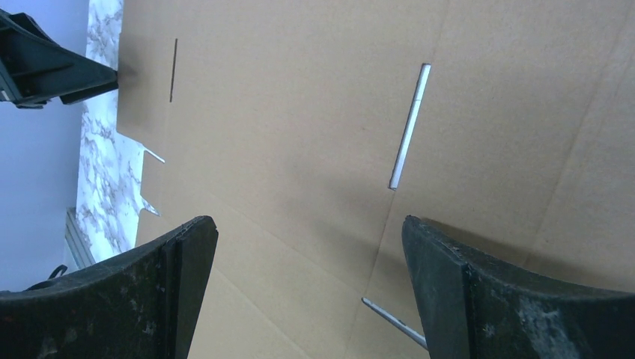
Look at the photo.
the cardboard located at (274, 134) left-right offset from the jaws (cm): 2.5 to the left
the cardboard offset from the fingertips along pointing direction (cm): 8.3
